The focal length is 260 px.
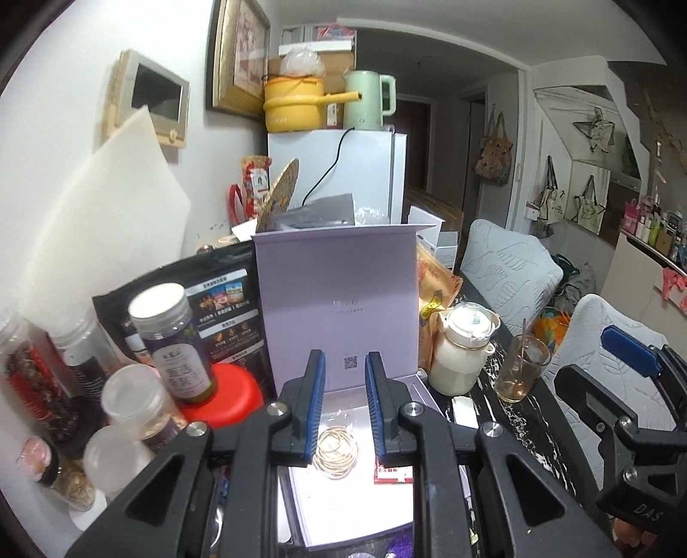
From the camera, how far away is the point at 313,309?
346 millimetres

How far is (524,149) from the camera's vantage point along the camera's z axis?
1.34 meters

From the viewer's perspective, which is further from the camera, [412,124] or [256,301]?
[412,124]

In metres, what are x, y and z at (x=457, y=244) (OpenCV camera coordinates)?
(0.386, -0.152, 0.811)

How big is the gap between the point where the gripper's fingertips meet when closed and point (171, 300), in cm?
15.8

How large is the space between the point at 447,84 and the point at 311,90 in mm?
2443

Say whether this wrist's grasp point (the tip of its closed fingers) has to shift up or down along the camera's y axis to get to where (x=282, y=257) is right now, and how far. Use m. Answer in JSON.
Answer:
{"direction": "up", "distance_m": 0.076}

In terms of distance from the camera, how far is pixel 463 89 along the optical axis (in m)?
2.03

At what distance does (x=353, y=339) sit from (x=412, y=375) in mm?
125

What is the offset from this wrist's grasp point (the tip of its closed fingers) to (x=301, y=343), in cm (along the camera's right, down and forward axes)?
(-5.5, 3.7, 21.8)

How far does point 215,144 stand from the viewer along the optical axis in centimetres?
57.9

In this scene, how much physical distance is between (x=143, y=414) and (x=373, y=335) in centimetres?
30.4

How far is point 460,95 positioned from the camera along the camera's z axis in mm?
2164

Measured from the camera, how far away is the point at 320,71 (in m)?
0.67

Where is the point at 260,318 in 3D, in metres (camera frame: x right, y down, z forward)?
(-0.108, 0.037, 0.337)

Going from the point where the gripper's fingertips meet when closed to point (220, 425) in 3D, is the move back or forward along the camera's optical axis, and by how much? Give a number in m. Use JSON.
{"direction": "forward", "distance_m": 0.090}

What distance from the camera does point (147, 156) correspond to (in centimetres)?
29.7

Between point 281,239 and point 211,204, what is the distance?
1.439ft

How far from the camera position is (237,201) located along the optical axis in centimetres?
75.4

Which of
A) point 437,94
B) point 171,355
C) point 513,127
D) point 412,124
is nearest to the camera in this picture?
point 171,355

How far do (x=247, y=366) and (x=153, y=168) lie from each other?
0.36 m

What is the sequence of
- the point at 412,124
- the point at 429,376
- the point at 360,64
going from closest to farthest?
the point at 429,376
the point at 360,64
the point at 412,124

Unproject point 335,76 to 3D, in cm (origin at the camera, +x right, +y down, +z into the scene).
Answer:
(-2.8, -87.5, 81.7)

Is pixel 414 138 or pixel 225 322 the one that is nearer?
pixel 225 322

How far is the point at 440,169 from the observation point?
3.17m

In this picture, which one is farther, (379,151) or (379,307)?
(379,151)

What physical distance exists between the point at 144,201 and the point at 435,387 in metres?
0.58
